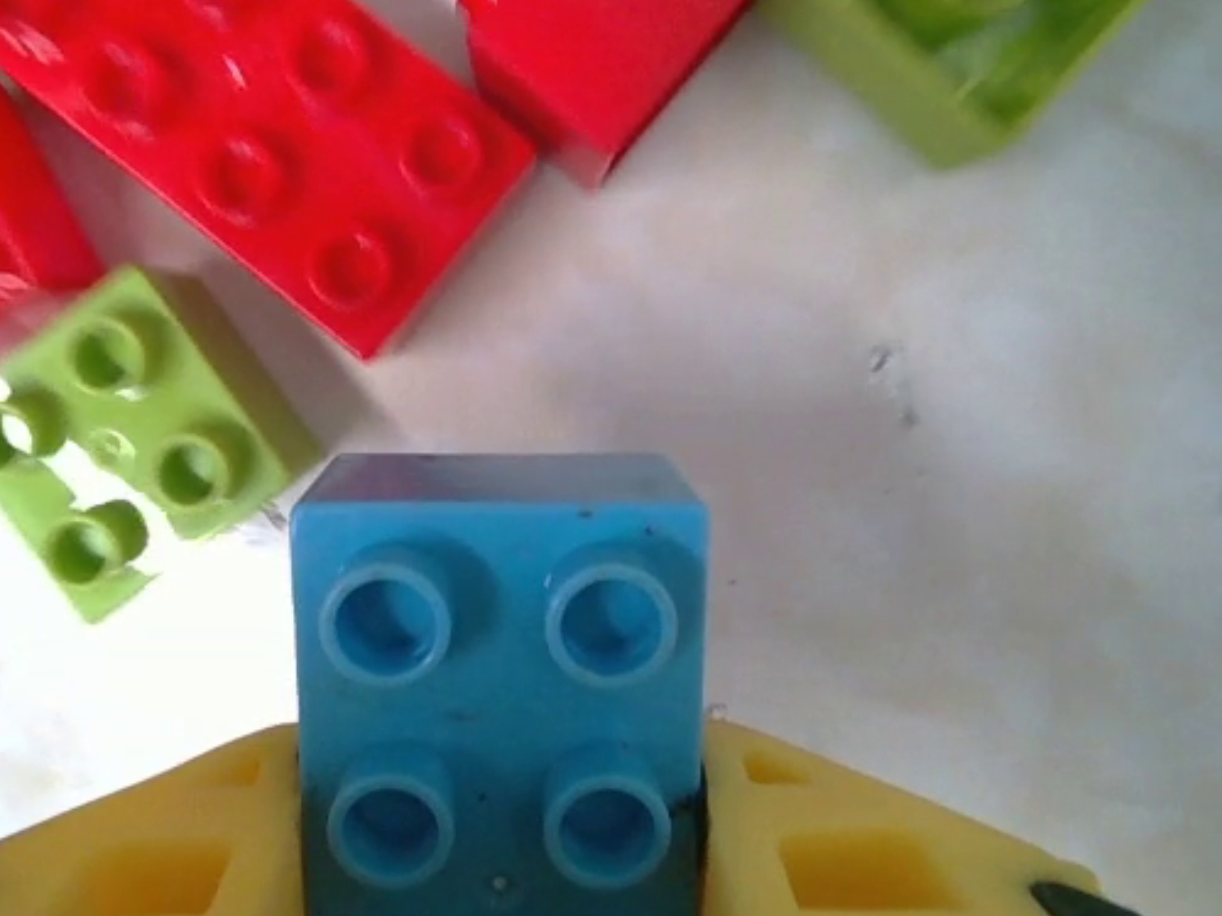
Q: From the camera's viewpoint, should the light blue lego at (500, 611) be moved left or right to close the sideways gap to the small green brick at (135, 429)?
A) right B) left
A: B
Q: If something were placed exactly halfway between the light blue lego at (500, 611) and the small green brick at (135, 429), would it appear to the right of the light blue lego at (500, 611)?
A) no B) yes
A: A
